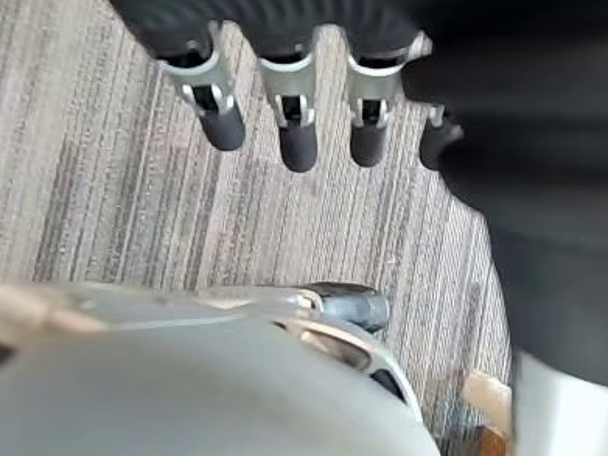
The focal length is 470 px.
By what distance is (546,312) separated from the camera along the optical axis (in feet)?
0.205

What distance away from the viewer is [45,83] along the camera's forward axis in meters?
0.570

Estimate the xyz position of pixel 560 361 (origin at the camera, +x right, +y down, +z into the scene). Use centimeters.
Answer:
(3.7, 1.9, 6.4)

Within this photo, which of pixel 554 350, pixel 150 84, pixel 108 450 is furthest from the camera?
pixel 150 84

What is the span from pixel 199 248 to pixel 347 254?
179 mm

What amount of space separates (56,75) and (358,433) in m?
0.567

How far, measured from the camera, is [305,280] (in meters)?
0.584

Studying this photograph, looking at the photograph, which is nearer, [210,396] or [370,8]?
[370,8]

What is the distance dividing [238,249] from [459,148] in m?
0.525

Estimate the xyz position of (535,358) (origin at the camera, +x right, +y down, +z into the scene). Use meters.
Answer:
(0.035, 0.020, 0.068)

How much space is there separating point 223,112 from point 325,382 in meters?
0.110

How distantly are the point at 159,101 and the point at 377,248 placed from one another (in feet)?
1.035

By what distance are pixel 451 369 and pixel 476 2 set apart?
0.602 m

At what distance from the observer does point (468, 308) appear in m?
0.595

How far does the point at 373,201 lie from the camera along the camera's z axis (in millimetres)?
589

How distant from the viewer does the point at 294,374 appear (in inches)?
6.84

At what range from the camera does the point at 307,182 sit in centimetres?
58.4

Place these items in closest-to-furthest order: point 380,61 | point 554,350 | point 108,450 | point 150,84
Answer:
point 554,350
point 108,450
point 380,61
point 150,84

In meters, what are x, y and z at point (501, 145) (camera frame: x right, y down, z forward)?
(0.025, -0.011, 0.058)

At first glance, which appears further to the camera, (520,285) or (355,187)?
(355,187)

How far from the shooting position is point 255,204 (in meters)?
0.581

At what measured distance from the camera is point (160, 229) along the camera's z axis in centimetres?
57.5

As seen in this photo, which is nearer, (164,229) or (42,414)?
(42,414)
